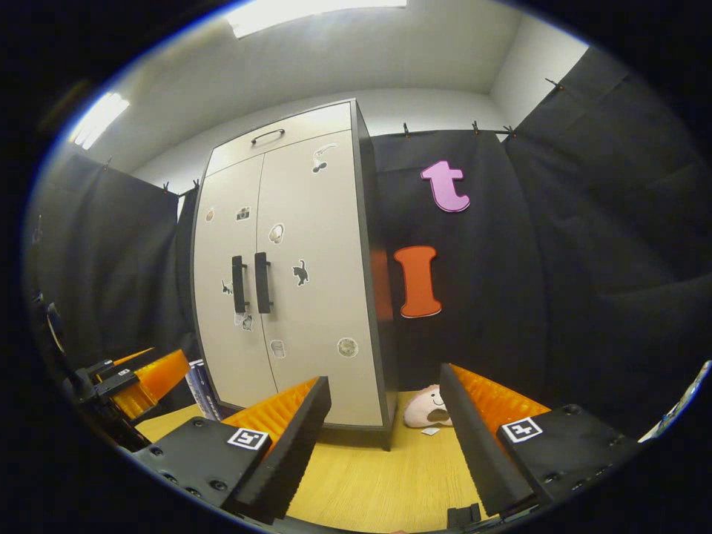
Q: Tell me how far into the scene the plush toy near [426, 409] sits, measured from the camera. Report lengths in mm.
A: About 593 millimeters
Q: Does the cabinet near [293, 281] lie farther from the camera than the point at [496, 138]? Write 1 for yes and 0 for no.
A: 0
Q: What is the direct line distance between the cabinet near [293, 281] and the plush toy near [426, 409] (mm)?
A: About 588 millimeters
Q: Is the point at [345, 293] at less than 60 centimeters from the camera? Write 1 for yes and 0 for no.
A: 1
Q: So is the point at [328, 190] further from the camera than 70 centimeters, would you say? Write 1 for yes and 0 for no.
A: 0
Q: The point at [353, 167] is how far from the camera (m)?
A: About 0.511 meters
